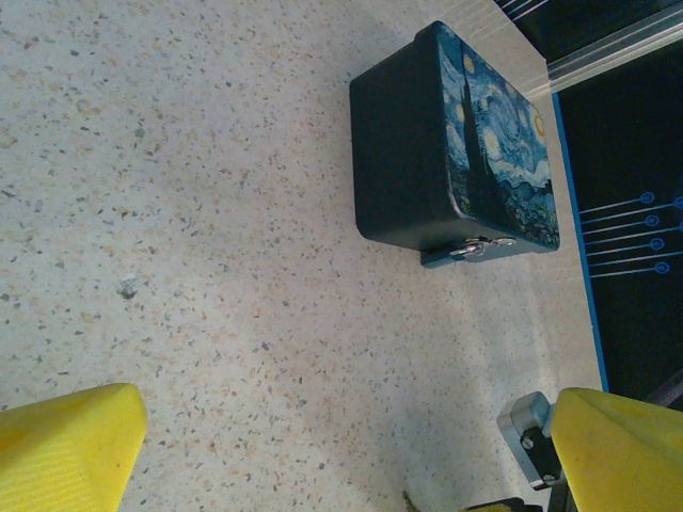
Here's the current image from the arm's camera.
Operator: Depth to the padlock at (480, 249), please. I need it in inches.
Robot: About 12.1 in
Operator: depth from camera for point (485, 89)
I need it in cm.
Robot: About 28.8 cm
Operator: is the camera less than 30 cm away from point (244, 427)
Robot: Yes
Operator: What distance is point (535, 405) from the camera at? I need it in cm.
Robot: About 22.3 cm
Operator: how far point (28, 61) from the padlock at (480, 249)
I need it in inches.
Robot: About 10.9 in
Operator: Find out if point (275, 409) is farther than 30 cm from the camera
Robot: No
